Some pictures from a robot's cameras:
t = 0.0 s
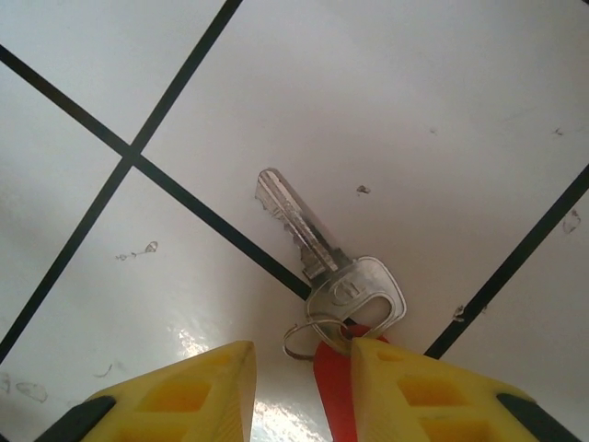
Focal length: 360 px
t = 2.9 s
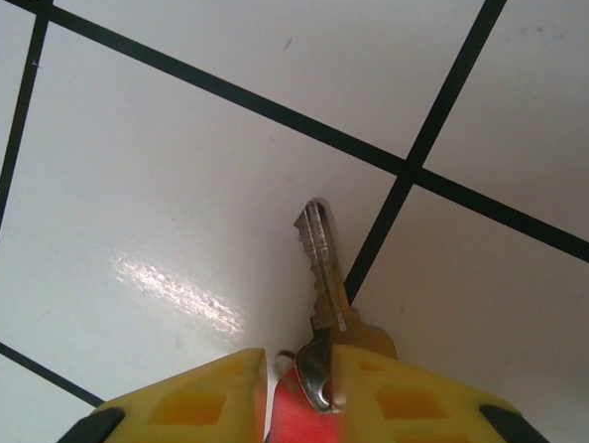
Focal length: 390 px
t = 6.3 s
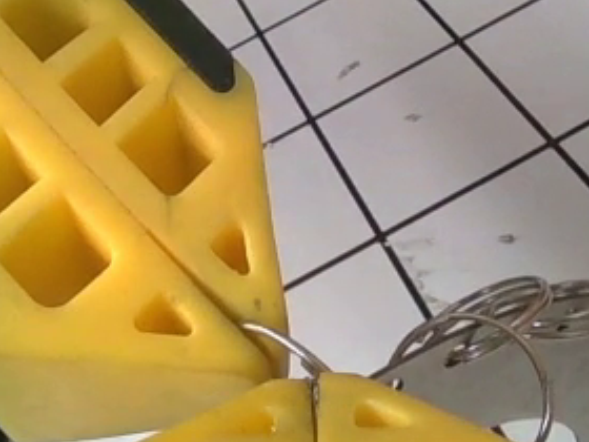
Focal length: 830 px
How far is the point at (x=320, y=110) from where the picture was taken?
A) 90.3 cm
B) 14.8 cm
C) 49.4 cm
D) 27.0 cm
C

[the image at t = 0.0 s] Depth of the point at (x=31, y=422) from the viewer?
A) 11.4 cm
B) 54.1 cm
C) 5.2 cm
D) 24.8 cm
A

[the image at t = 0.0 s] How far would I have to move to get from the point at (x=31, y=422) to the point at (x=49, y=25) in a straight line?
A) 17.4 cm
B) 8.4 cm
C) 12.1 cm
C

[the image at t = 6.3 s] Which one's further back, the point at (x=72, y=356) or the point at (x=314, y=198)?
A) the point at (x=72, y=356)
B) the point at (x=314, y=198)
B

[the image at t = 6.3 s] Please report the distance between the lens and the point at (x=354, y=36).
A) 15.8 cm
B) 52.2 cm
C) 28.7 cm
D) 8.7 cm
B

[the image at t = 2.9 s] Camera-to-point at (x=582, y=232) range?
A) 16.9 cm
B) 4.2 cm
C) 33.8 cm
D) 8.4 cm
D

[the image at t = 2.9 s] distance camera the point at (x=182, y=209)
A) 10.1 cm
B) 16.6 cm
A

